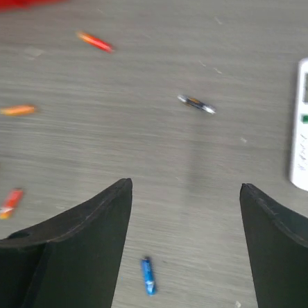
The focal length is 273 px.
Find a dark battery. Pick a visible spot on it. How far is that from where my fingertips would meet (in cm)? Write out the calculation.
Where the fingertips would meet: pixel (185, 187), depth ≈ 14.9 cm
Dark battery: pixel (196, 103), depth ≈ 32.4 cm
Forward = object depth - fingertip depth = 32.4 - 14.9 = 17.5 cm
Right of the fingertips ≈ 1.0 cm
Down from the fingertips ≈ -7.8 cm
Distance = √(forward² + right² + down²) = √(17.5² + 1.0² + (-7.8)²) = 19.2 cm
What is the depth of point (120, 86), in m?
0.347
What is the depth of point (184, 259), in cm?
32.5
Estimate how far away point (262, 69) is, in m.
0.324
